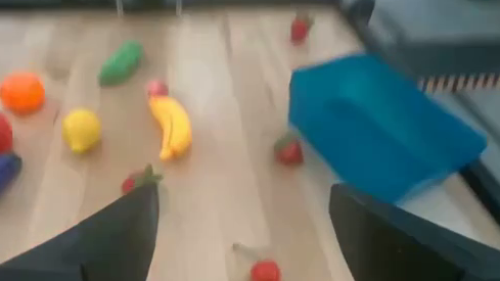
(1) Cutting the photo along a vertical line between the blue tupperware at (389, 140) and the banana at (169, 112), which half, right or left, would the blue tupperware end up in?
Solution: right
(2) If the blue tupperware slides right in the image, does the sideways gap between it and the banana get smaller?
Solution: no
